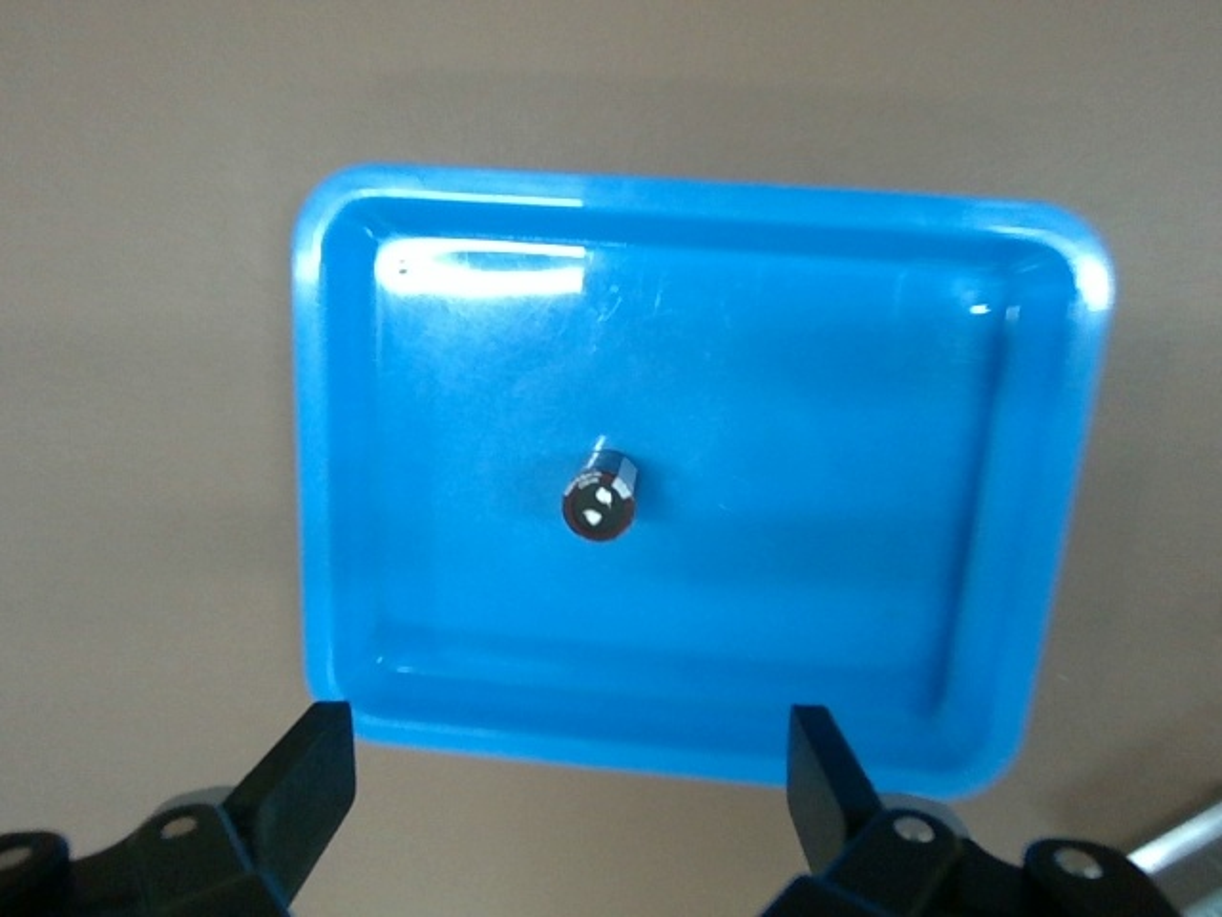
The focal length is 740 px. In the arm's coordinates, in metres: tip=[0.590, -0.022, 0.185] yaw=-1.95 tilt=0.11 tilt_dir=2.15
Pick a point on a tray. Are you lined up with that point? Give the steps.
Tray: pixel (333, 480)
Going straight down, the gripper lands at: (620, 525)
Offset right in the picture ≈ -0.127 m
Offset up in the picture ≈ 0.028 m
Picture right, in the arm's axes = (cos(yaw), sin(yaw)) = (cos(-1.95), sin(-1.95)) = (-0.370, -0.929)
Picture up, in the arm's axes = (-sin(yaw), cos(yaw)) = (0.929, -0.370)
Move = offset right × picture right + offset up × picture up = -0.127 × (-0.370, -0.929) + 0.028 × (0.929, -0.370) = (0.073, 0.108) m
Goal = tip + move = (0.590, -0.022) + (0.073, 0.108) = (0.663, 0.086) m
Length of the move = √(0.073² + 0.108²) = 0.130 m
Lined up (within 0.02 m)? 0.130 ≥ 0.02, so no
